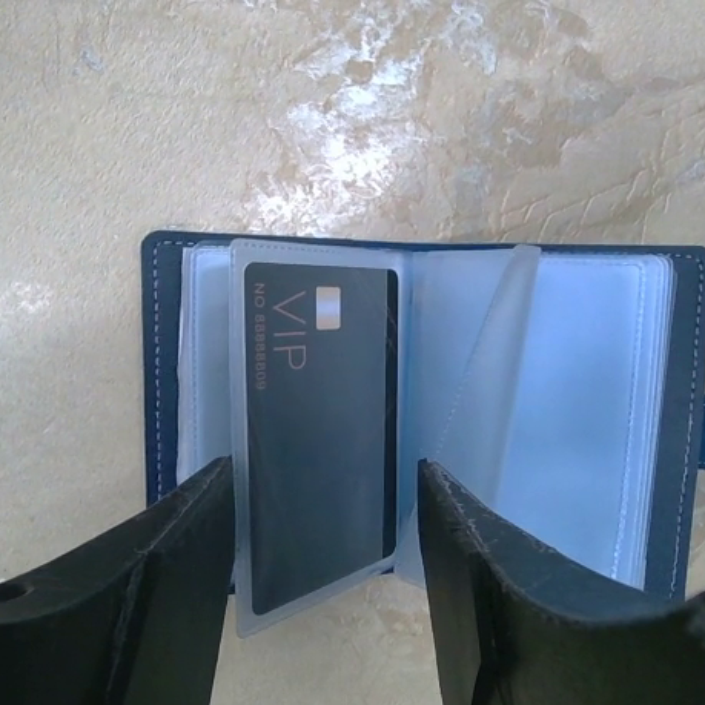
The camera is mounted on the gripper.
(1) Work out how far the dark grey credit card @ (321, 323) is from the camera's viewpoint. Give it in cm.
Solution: 15.7 centimeters
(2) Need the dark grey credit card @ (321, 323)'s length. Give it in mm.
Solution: 85 millimeters
